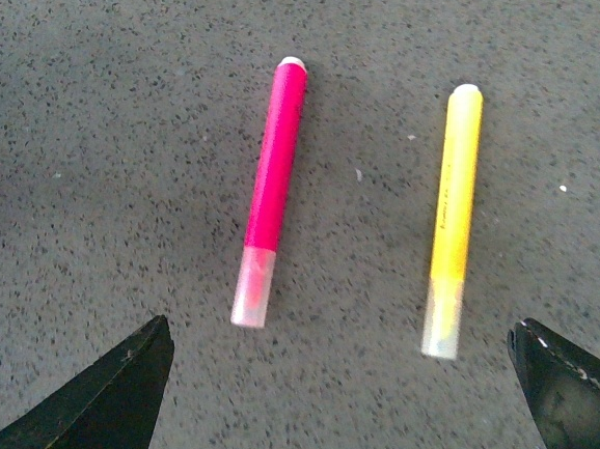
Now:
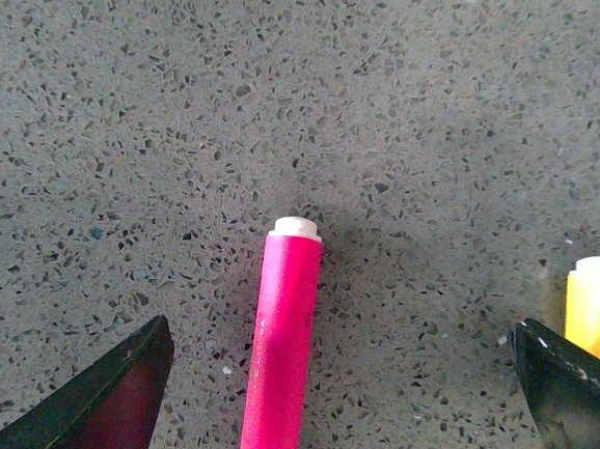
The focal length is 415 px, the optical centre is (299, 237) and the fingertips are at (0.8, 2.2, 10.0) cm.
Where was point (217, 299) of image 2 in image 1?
[246, 108]
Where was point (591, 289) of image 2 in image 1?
[458, 104]
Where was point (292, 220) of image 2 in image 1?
[292, 58]
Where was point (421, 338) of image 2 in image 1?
[363, 134]
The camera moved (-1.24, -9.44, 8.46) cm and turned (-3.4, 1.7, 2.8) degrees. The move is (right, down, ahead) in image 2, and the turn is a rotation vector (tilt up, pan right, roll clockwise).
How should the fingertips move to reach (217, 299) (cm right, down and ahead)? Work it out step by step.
Same point in image 1: (246, 108)
Lens distortion: small
Corrected for the turn = (246, 108) rotated by (3.4, -1.7, -2.8) degrees = (225, 83)
Shift in y = 83 − 299 = -216 px
Pixels from centre = 83 − 237 = -154 px
Depth = (focal length × move down − pixels from centre × move ahead) / shift = (415 × (-9.44) − (-154) × 8.46) / (-216) = (-3917.6 − (-1302.84)) / (-216) = -2614.76 / (-216) = 12.1 cm
Right of the camera = (x − centre x) × depth / focal length = (217 − 299) × 12.1 / 415 = -2.4 cm
Down from the camera = (y − centre y) × depth / focal length = (299 − 237) × 12.1 / 415 = 1.8 cm
From the fingertips = (right, down, depth) − fingertips = (-2.4, 1.8, 12.1) − (0.8, 2.2, 10.0) = (-3.2, -0.4, 2.1) cm
Would the fingertips close on that exact spot? no
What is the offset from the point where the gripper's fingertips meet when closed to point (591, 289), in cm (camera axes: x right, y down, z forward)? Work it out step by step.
Same point in image 1: (458, 104)
Lens distortion: small
Corrected for the turn = (458, 104) rotated by (3.4, -1.7, -2.8) degrees = (440, 70)
Shift in y = 70 − 289 = -219 px
Pixels from centre = 70 − 237 = -167 px
Depth = (focal length × move down − pixels from centre × move ahead) / shift = (415 × (-9.44) − (-167) × 8.46) / (-219) = (-3917.6 − (-1412.82)) / (-219) = -2504.78 / (-219) = 11.4 cm
Right of the camera = (x − centre x) × depth / focal length = (591 − 299) × 11.4 / 415 = 8.0 cm
Down from the camera = (y − centre y) × depth / focal length = (289 − 237) × 11.4 / 415 = 1.4 cm
From the fingertips = (right, down, depth) − fingertips = (8.0, 1.4, 11.4) − (0.8, 2.2, 10.0) = (7.2, -0.8, 1.4) cm
Would the fingertips close on that exact spot? no
